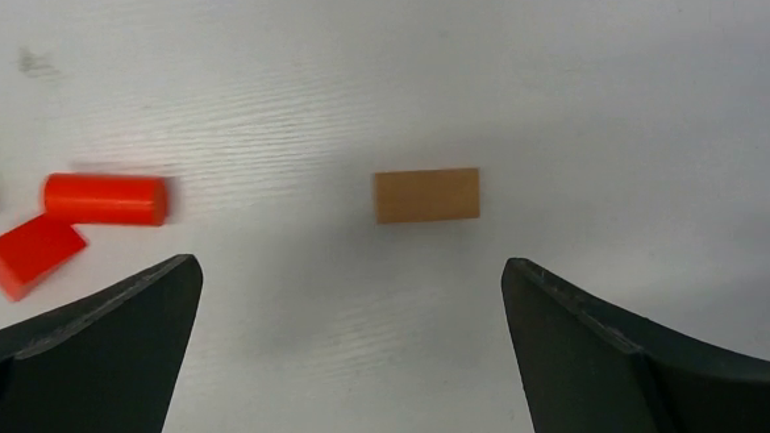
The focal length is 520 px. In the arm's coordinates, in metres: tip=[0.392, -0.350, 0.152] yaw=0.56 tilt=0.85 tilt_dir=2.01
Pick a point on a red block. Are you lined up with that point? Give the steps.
Red block: at (23, 257)
Where the gripper would land if lowered straight down: (328, 233)
Error right in the picture ~ -0.147 m
Error up in the picture ~ -0.010 m
Picture right, in the arm's axes = (cos(yaw), sin(yaw)) = (cos(0.56), sin(0.56)) = (0.847, 0.531)
Picture up, in the arm's axes = (-sin(yaw), cos(yaw)) = (-0.531, 0.847)
Move = error right * picture right + error up * picture up = -0.147 * (0.847, 0.531) + (-0.010) * (-0.531, 0.847) = (-0.119, -0.087) m
New position = tip + move = (0.392, -0.350) + (-0.119, -0.087) = (0.273, -0.437) m
Length of the move = sqrt((-0.119)**2 + (-0.087)**2) = 0.147 m
Lined up (within 0.02 m)? 0.147 >= 0.02, so no
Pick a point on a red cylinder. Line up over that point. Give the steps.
Red cylinder: at (78, 198)
Where the gripper would land if lowered straight down: (328, 233)
Error right in the picture ~ -0.120 m
Error up in the picture ~ 0.018 m
Picture right, in the arm's axes = (cos(yaw), sin(yaw)) = (cos(0.56), sin(0.56)) = (0.847, 0.531)
Picture up, in the arm's axes = (-sin(yaw), cos(yaw)) = (-0.531, 0.847)
Move = error right * picture right + error up * picture up = -0.120 * (0.847, 0.531) + 0.018 * (-0.531, 0.847) = (-0.111, -0.048) m
New position = tip + move = (0.392, -0.350) + (-0.111, -0.048) = (0.281, -0.398) m
Length of the move = sqrt((-0.111)**2 + (-0.048)**2) = 0.121 m
Already lined up (within 0.02 m)? 0.121 >= 0.02, so no
